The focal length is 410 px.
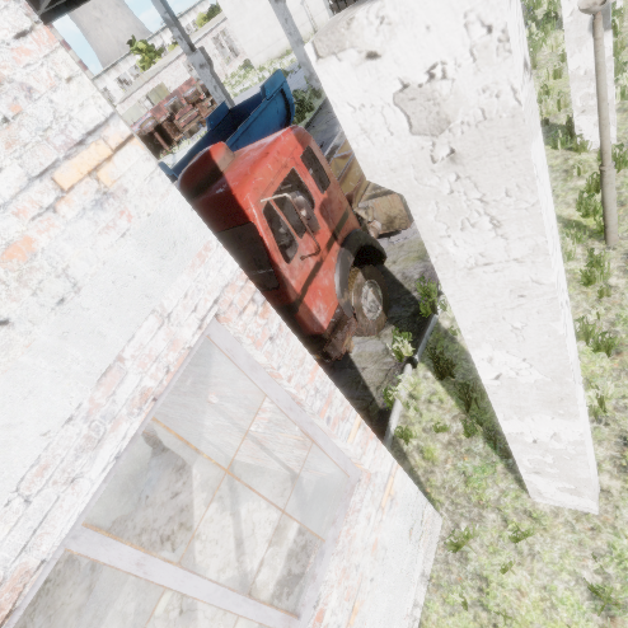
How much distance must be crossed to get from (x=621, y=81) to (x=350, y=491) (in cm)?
1067

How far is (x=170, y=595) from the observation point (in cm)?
449

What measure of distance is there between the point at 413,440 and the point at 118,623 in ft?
14.4

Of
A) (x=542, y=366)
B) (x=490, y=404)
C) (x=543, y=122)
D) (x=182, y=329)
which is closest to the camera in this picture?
(x=182, y=329)

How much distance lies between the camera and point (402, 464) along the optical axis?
5.55m

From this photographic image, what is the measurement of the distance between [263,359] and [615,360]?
4.82 meters

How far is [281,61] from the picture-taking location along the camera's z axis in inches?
1372

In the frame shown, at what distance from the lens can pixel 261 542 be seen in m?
4.41

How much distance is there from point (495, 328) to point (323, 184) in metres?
4.67

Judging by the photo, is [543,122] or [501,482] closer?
[501,482]

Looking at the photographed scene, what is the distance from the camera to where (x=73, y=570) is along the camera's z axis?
555 centimetres

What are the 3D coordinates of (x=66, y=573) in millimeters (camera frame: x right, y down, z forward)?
(-3608, 3800, 5559)

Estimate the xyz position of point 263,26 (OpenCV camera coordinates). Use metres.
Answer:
(-4.59, -25.68, 38.39)

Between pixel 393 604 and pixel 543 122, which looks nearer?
pixel 393 604

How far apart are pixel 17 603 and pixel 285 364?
1.77 m

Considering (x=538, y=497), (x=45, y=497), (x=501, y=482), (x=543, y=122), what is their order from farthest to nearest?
(x=543, y=122) > (x=501, y=482) > (x=538, y=497) > (x=45, y=497)

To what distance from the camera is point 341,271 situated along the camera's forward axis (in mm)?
6345

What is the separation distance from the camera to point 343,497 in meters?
3.43

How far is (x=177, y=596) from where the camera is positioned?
4436 millimetres

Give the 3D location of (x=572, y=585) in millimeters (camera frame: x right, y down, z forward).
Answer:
(2496, 2633, 3832)

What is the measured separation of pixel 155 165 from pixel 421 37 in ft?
4.31

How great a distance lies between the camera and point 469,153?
192 cm

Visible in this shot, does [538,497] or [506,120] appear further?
[538,497]
